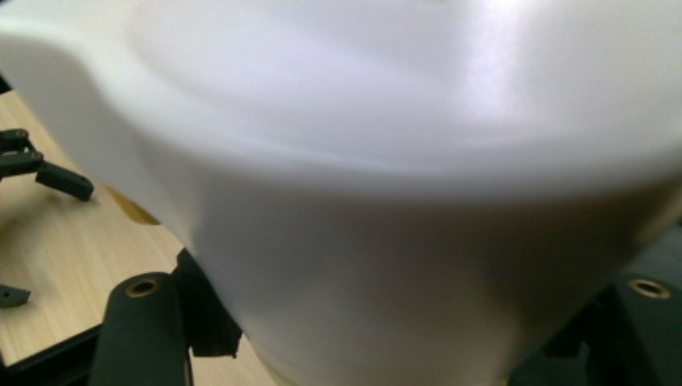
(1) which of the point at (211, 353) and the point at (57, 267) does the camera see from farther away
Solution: The point at (57, 267).
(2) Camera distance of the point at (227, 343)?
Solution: 78 mm.
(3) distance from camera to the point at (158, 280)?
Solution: 70 mm.
